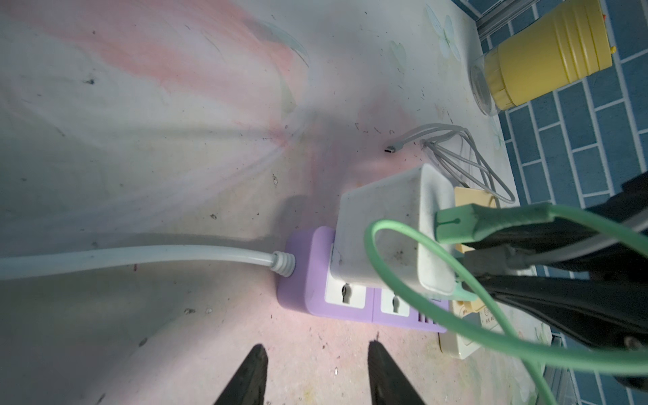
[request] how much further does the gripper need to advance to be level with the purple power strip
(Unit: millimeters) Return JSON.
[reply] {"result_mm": 34}
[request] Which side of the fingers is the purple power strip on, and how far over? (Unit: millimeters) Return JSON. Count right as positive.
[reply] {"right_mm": -9}
